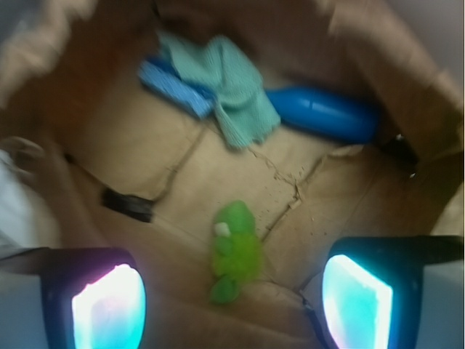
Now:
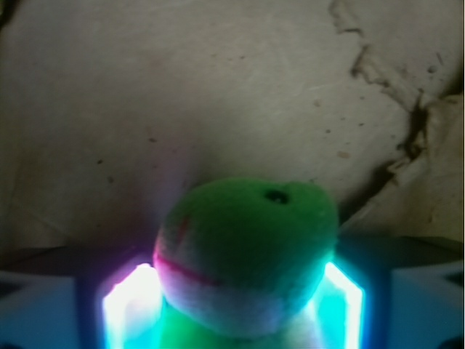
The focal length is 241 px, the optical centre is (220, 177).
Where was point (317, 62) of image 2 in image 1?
[263, 176]
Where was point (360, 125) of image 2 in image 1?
[279, 192]
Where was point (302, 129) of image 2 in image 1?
[261, 195]
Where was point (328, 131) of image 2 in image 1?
[269, 195]
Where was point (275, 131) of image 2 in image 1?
[254, 196]
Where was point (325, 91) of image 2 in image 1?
[266, 184]
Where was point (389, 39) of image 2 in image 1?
[283, 167]
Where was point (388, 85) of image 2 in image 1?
[285, 180]
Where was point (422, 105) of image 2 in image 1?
[296, 184]
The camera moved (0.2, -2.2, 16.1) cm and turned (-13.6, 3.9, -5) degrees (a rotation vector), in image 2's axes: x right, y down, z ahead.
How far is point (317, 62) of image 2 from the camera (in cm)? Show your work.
Same point in image 1: (263, 176)
Lens distortion: small
With the camera's turn undone = (263, 176) rotated by (13.6, -3.9, 5) degrees = (250, 121)
Shift in x = 250 - 317 = -67 px
Pixels from centre = 250 - 220 = 30 px
Depth = (focal length * move right - pixels from centre * move ahead) / shift = (241 * 0.2 - 30 * 16.1) / (-67) = (48.2 - 483) / (-67) = -434.8 / (-67) = 6.5 cm
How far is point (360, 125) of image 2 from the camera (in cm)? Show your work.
Same point in image 1: (279, 192)
Lens distortion: small
With the camera's turn undone = (279, 192) rotated by (13.6, -3.9, 5) degrees = (263, 139)
Shift in x = 263 - 360 = -97 px
Pixels from centre = 263 - 220 = 43 px
Depth = (focal length * move right - pixels from centre * move ahead) / shift = (241 * 0.2 - 43 * 16.1) / (-97) = (48.2 - 692.3) / (-97) = -644.1 / (-97) = 6.6 cm
